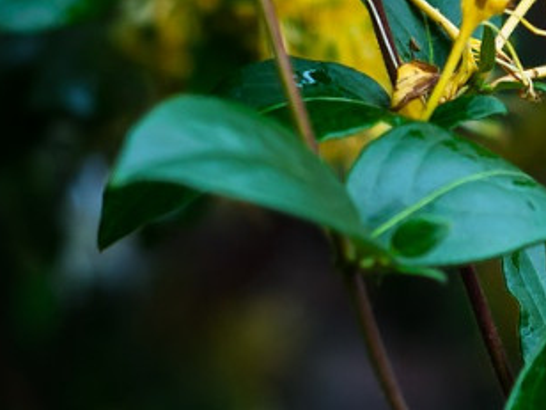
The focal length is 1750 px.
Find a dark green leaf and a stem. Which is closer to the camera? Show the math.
Dark green leaf: pixel (229, 164), depth ~ 27.7 cm
Stem: pixel (390, 66), depth ~ 35.0 cm
Comparison: 27.7 < 35.0
Answer: dark green leaf
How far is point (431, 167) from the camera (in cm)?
31.5
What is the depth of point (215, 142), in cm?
28.1
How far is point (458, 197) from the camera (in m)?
0.311
